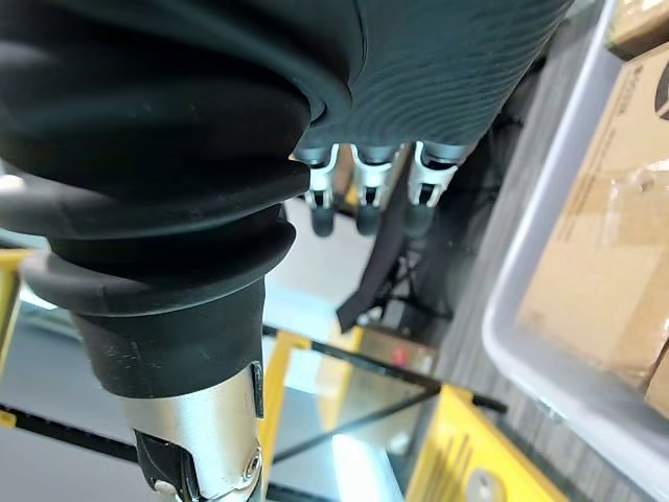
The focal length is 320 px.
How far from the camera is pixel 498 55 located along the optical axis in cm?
6.4

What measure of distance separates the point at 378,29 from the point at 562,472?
3.133ft

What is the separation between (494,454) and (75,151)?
79.5 cm

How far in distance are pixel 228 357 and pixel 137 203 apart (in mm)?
38

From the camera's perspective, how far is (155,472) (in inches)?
2.86

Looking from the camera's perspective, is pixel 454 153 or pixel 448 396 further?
pixel 448 396

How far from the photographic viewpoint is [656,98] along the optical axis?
204 millimetres

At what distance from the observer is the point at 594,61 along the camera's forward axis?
0.262m

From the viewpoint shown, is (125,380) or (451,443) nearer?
(125,380)

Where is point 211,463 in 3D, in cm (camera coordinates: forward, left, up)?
(7.3, 2.7, -4.6)

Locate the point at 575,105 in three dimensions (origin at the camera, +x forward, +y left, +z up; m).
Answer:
(0.275, -0.218, 0.142)

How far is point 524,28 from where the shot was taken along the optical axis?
59mm

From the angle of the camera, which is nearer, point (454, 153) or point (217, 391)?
point (217, 391)

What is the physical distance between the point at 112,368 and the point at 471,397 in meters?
1.059

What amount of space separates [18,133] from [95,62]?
16 millimetres

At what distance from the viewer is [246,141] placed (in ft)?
0.176

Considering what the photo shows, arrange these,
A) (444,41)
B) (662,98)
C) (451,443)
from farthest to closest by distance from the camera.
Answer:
(451,443)
(662,98)
(444,41)

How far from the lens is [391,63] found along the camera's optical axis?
65 millimetres

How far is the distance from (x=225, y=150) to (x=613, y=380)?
273 millimetres

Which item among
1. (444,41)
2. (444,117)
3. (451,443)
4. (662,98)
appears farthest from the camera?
(451,443)

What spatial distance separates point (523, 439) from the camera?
0.813 metres

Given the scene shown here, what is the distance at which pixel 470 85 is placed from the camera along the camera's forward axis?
0.072m

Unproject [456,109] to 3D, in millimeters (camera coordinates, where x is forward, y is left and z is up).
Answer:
(80, -33, 40)
